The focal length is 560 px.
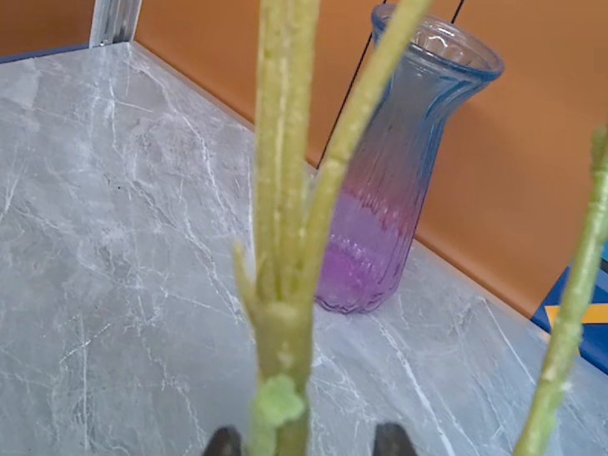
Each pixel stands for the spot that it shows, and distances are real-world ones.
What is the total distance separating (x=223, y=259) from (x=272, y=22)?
1.362ft

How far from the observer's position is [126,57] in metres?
0.670

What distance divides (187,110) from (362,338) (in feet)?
1.037

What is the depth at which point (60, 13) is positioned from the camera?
68.0cm

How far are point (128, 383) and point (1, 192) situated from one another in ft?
0.618

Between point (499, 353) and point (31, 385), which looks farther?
point (499, 353)

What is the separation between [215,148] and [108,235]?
6.86 inches

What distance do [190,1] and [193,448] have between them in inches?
20.23

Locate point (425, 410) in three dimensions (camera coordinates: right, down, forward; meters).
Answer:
(0.090, 0.122, 0.440)

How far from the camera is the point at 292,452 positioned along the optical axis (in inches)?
3.66

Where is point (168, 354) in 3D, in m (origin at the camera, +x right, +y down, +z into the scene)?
(-0.091, 0.076, 0.396)

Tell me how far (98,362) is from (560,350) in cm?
30.4

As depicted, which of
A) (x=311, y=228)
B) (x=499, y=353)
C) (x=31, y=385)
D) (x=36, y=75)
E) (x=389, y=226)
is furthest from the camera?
(x=36, y=75)

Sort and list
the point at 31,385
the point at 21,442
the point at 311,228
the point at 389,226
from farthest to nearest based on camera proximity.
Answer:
the point at 389,226, the point at 31,385, the point at 21,442, the point at 311,228

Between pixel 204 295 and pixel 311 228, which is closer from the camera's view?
pixel 311 228

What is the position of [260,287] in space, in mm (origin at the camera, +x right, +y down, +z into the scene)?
(-7, 8, 88)

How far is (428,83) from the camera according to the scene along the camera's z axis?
36.6 centimetres

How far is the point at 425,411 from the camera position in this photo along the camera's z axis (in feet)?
1.438

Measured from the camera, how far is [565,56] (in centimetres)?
48.9

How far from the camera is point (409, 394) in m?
0.445

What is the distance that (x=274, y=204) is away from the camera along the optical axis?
7.8 centimetres

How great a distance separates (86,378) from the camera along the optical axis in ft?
1.192

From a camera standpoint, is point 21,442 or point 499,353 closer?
point 21,442
